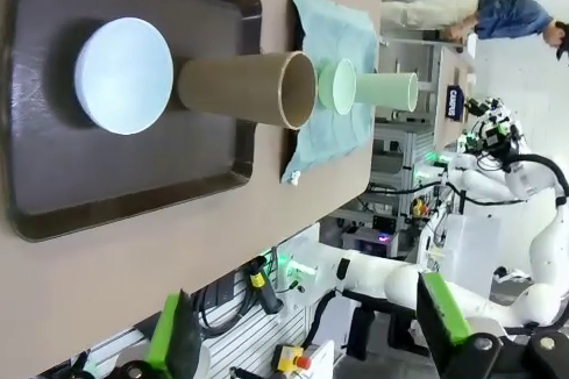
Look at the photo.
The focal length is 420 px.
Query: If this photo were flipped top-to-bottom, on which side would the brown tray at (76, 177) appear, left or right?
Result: left
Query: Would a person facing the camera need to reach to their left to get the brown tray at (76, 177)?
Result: no
